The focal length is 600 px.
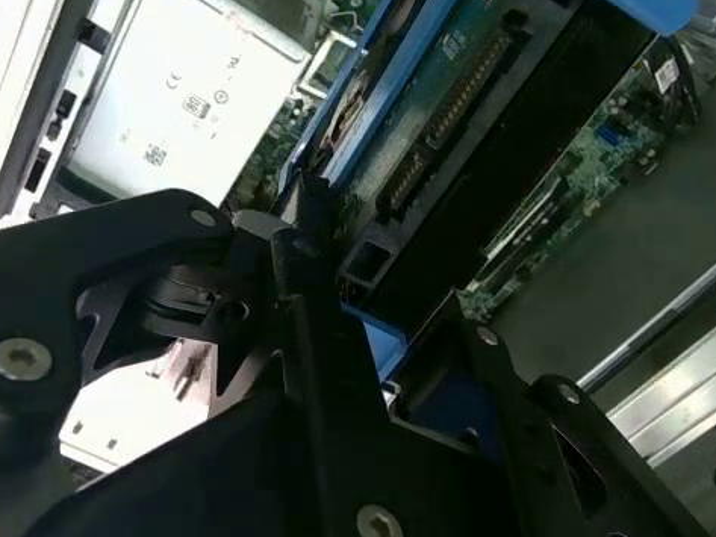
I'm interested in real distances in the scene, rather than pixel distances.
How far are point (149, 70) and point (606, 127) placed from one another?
31.7 centimetres

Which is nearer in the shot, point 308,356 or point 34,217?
point 308,356

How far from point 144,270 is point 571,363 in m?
0.340

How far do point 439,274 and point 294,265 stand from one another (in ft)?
0.108

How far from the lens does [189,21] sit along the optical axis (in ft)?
0.863

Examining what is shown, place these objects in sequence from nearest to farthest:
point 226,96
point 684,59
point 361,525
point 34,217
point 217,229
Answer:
point 361,525, point 217,229, point 226,96, point 34,217, point 684,59

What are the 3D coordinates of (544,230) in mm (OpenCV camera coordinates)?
(145, -29, 477)

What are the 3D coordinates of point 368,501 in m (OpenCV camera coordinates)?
(0.001, 0.026, 0.067)

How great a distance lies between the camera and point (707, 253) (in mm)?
334

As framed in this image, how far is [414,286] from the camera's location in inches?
4.89

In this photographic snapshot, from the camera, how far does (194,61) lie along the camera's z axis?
0.272 metres

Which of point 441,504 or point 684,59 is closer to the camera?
point 441,504

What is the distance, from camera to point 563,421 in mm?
111

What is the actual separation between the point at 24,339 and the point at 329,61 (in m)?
0.372

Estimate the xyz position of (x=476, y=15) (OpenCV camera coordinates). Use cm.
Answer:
(2.3, -4.9, 11.6)

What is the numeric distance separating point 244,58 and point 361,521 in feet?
0.812

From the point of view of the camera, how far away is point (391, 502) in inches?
2.67

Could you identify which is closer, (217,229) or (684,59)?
(217,229)

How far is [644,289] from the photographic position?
0.364 meters

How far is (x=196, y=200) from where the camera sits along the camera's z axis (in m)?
0.111

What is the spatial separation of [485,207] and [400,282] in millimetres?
22

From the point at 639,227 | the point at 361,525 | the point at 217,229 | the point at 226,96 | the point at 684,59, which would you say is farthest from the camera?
the point at 639,227

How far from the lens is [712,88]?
423 mm
